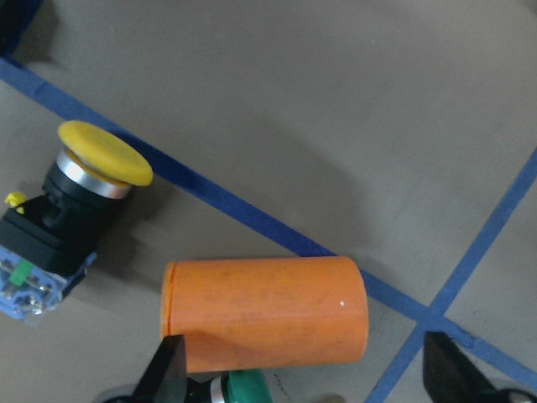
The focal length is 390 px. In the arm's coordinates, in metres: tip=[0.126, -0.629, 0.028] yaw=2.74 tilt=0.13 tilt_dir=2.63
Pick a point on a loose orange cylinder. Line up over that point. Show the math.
Loose orange cylinder: at (263, 310)
Where the gripper would land: (300, 342)
Error right in the picture: about -0.016 m
Error up in the picture: about 0.017 m
Picture right, in the arm's axes = (cos(yaw), sin(yaw)) = (cos(2.74), sin(2.74)) = (-0.920, 0.391)
Picture up, in the arm's axes = (-sin(yaw), cos(yaw)) = (-0.391, -0.920)
Move = error right * picture right + error up * picture up = -0.016 * (-0.920, 0.391) + 0.017 * (-0.391, -0.920) = (0.008, -0.022) m
Goal = tip + move = (0.126, -0.629) + (0.008, -0.022) = (0.134, -0.651) m
Distance to move = sqrt(0.008^2 + (-0.022)^2) = 0.023 m
Lined up already (within 0.02 m)? 0.023 >= 0.02, so no
